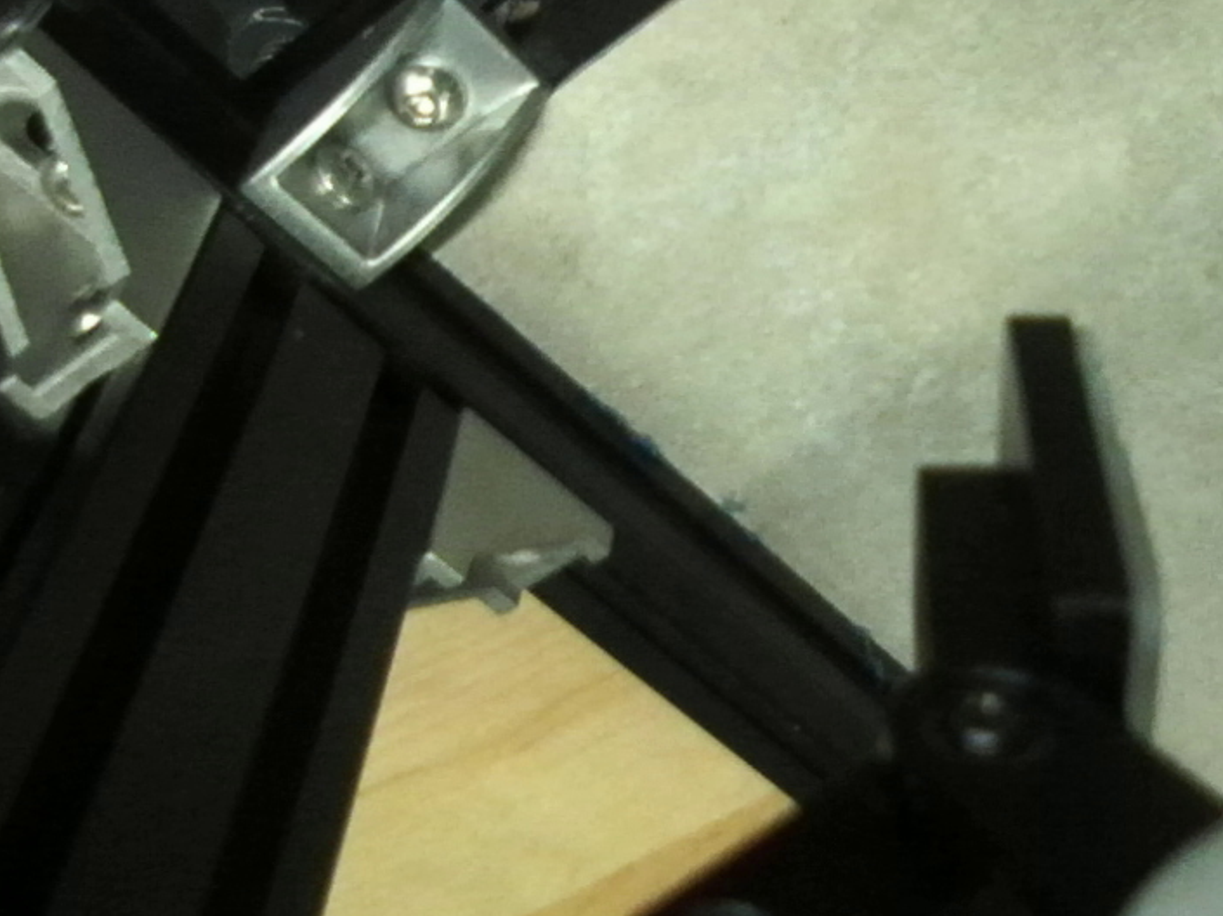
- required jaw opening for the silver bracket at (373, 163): 2.3 centimeters
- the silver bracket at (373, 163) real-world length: 3.4 centimeters
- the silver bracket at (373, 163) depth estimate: 22.5 centimeters
